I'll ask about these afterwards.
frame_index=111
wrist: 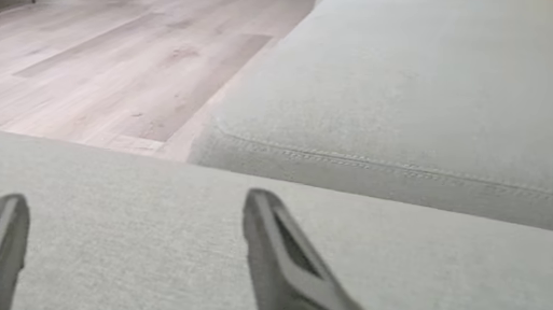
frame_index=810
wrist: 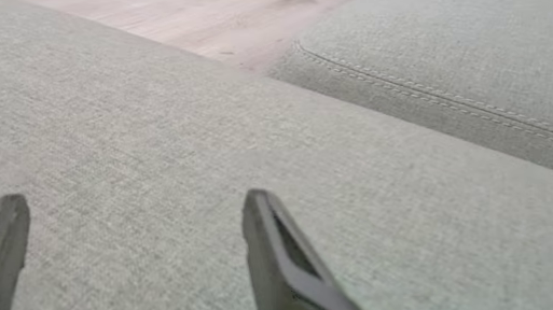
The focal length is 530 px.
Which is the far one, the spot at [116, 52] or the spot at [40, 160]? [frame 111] the spot at [116, 52]
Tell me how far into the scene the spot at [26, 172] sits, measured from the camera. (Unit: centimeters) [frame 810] 15.1 centimeters
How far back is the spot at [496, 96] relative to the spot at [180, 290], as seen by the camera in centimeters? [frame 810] 28.2 centimeters
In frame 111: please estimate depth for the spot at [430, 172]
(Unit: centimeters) 56.6 centimeters
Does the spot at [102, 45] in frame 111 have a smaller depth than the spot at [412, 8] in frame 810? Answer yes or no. no
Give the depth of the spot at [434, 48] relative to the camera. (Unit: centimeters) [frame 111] 83.2 centimeters
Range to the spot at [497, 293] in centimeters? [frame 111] 32.4 centimeters
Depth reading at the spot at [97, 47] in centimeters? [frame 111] 207.8 centimeters
